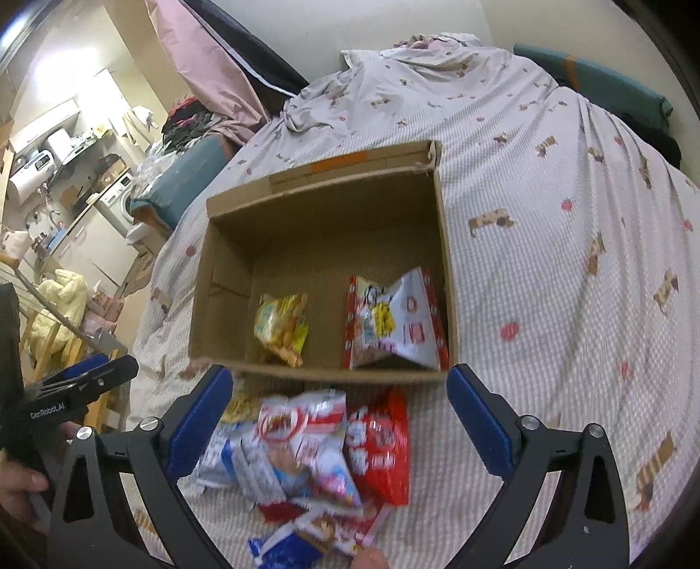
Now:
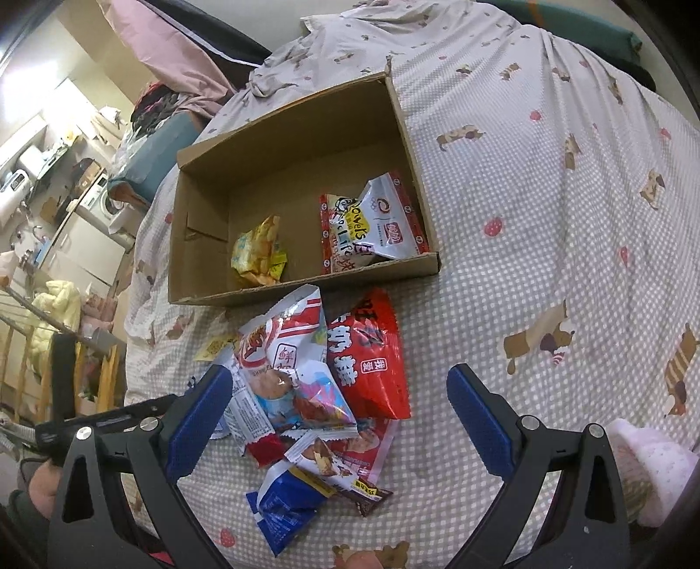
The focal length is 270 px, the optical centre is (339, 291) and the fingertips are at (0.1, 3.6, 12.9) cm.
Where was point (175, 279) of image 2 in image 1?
[196, 335]
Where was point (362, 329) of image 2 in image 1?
[377, 428]
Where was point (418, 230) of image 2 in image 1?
[441, 334]
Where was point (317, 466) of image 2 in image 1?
[322, 533]
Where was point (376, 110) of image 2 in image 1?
[417, 196]
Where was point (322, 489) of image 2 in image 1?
[321, 547]
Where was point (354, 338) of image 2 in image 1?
[369, 436]
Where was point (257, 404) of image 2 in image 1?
[272, 474]
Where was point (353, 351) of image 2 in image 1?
[367, 447]
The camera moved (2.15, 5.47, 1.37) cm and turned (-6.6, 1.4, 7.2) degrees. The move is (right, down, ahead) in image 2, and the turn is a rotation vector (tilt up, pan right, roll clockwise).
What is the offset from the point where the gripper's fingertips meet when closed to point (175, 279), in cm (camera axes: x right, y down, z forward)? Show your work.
Match in image 1: (196, 335)
Lens distortion: too large to triangulate
Depth by eye ≈ 27.3 cm
Right of the camera ≈ -19.1 cm
Down from the camera ≈ -1.4 cm
Offset = (right, down, depth) − fingertips = (-19.1, -1.4, 27.3) − (0.1, 3.6, 12.9) = (-19.2, -5.0, 14.4) cm
Is that point where the fingertips would close? no
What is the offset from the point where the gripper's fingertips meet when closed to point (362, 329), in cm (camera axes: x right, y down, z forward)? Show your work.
Match in image 1: (377, 428)
Lens distortion: too large to triangulate
Depth by eye ≈ 19.4 cm
Right of the camera = (x − centre x) × depth / focal length = (362 − 339) × 19.4 / 270 = 1.7 cm
Down from the camera = (y − centre y) × depth / focal length = (329 − 291) × 19.4 / 270 = 2.7 cm
Offset = (right, down, depth) − fingertips = (1.7, 2.7, 19.4) − (0.1, 3.6, 12.9) = (1.6, -0.9, 6.5) cm
Is that point where the fingertips would close? no
